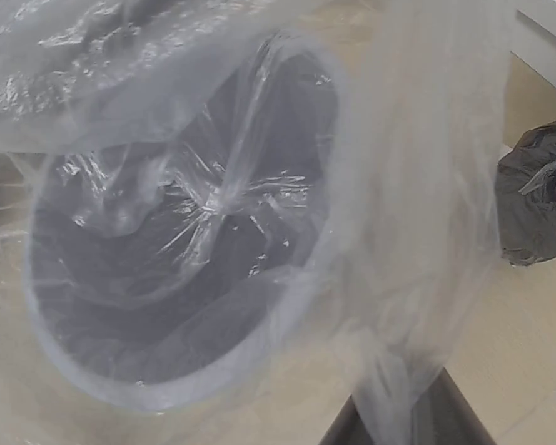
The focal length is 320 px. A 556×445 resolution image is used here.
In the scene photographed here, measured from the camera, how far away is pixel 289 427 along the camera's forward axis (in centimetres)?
32.8

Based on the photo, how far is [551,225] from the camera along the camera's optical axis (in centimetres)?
16.3

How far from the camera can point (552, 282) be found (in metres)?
0.256

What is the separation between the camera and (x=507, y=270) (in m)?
0.281

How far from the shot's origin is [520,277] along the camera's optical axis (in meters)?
0.273

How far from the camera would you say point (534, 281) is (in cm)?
26.5

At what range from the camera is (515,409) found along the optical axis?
23.8 centimetres

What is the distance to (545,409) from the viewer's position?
223 millimetres

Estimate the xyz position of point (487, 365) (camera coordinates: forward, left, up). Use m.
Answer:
(0.264, -0.196, -0.151)

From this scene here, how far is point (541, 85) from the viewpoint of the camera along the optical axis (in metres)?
0.322
